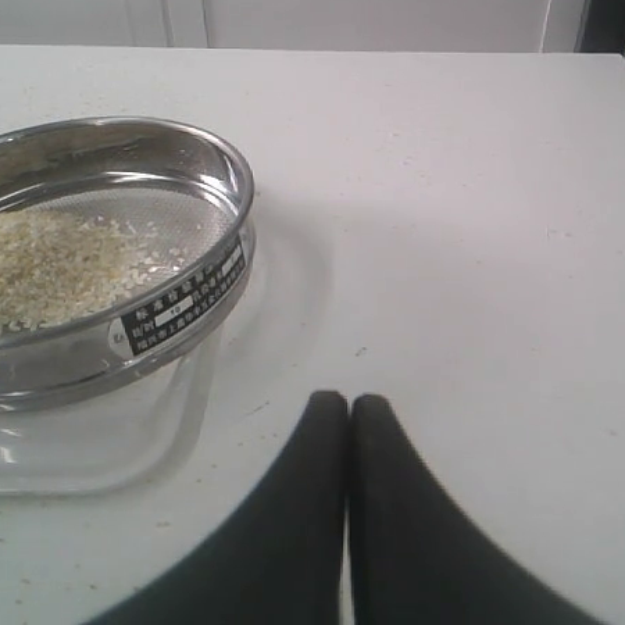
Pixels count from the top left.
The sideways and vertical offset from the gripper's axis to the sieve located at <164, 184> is 0.12 m left and 0.04 m down.
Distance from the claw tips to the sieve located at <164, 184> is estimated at 0.36 m.
